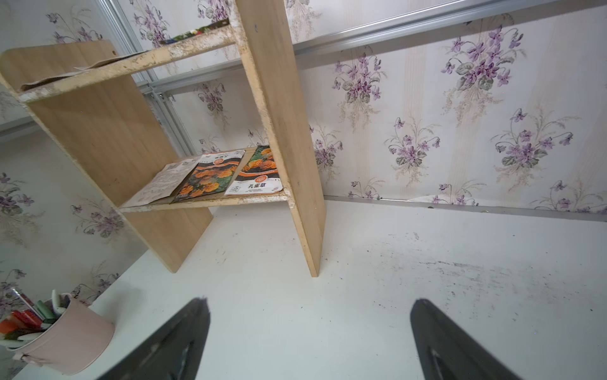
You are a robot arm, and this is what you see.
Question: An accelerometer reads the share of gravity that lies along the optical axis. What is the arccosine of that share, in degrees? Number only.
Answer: 56

